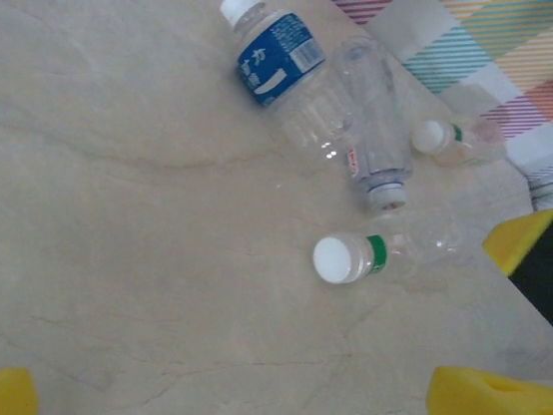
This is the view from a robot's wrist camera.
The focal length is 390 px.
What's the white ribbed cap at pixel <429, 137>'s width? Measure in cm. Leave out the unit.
4.1
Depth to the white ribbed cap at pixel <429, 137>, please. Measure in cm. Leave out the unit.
46.0
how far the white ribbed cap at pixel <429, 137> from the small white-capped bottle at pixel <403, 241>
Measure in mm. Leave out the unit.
205
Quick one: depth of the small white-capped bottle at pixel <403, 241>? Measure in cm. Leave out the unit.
32.5
